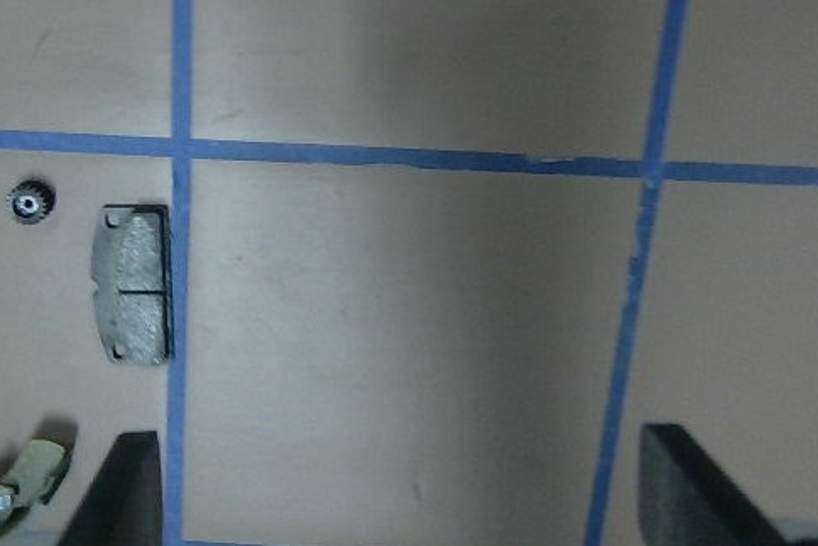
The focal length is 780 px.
To aim straight at the small black toothed bearing gear located at (31, 202), how far up or down in the gripper's own frame should the gripper travel? Tell me briefly. That's 10 millimeters up, gripper frame.
How far do I need to slide sideways to line up with the small black toothed bearing gear located at (31, 202)? Tell me briefly. Close to 169 millimeters to the left.
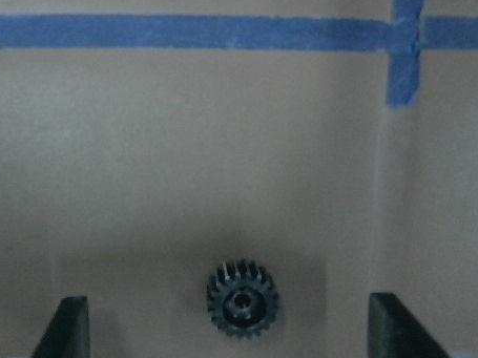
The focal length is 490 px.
To aim straight at the small black toothed bearing gear located at (242, 294), how far up or down in the gripper's own frame should the gripper travel? Tell me briefly. That's 9 millimeters up, gripper frame.
How far do I need to slide sideways to line up with the small black toothed bearing gear located at (242, 294)? Tell me briefly. Close to 4 millimeters to the right.
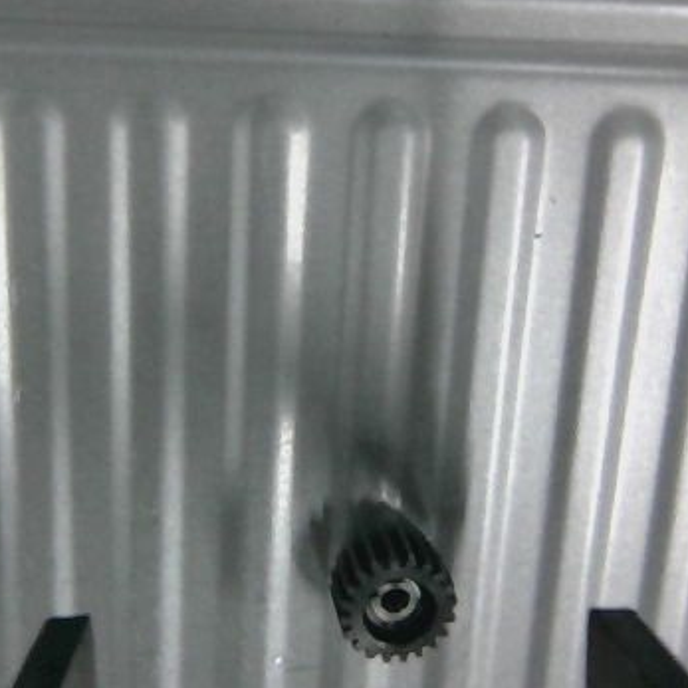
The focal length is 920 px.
To aim straight at the ribbed metal tray located at (108, 221), how far up or down in the gripper's own frame should the gripper travel? Tell me briefly. That's 73 millimeters up, gripper frame.
How far do I need to slide sideways to line up with the ribbed metal tray located at (108, 221)? Tell me briefly. Close to 39 millimeters to the left.
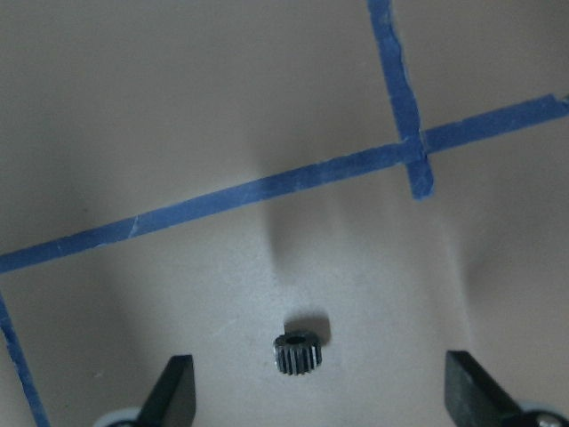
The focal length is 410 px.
How far do I need to slide sideways to line up with the small black toothed bearing gear located at (297, 349)? Tell me briefly. Close to 7 millimeters to the left.
